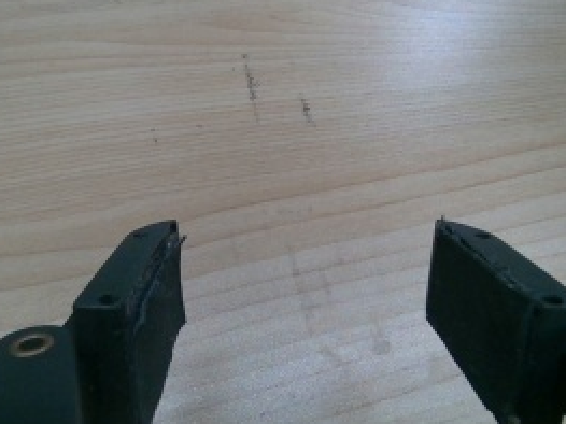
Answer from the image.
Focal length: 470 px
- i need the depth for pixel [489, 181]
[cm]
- About 18.6 centimeters from the camera.
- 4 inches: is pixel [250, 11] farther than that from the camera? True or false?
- True
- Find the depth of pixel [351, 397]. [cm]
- Maybe 13.9 centimeters.
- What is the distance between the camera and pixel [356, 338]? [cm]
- It's roughly 14.9 centimeters from the lens.
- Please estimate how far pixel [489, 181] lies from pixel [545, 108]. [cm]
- Roughly 5.2 centimeters in a straight line.
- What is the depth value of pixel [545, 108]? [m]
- Estimated at 0.209 meters.
